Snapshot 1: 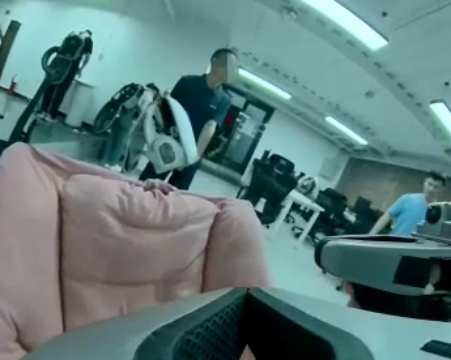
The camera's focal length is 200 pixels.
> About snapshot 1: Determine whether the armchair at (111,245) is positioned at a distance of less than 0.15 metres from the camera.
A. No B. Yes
A
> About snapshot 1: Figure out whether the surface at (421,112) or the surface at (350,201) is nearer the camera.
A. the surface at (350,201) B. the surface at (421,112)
B
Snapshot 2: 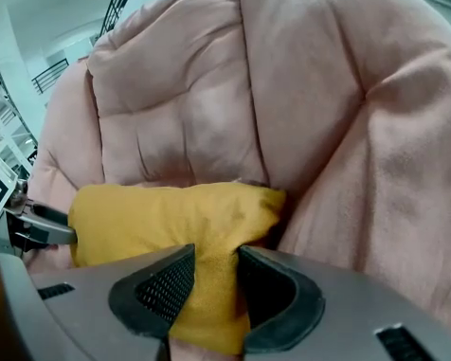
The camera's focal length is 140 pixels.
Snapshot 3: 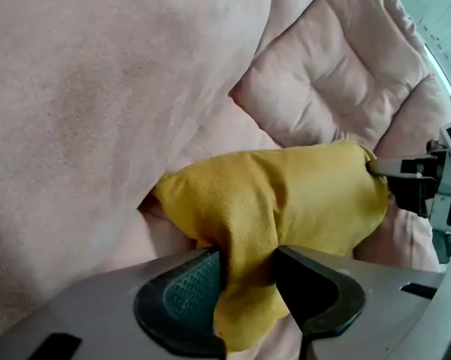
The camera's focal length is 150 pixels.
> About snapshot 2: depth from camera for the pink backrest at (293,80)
0.1 metres
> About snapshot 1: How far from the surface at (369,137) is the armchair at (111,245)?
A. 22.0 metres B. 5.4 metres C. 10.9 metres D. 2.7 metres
B
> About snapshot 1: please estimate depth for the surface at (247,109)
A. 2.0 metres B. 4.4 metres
B
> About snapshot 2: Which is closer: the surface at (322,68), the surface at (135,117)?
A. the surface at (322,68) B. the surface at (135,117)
A
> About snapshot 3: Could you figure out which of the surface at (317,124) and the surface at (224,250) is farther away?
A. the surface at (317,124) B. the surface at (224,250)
A
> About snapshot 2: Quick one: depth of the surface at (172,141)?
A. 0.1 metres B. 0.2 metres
B
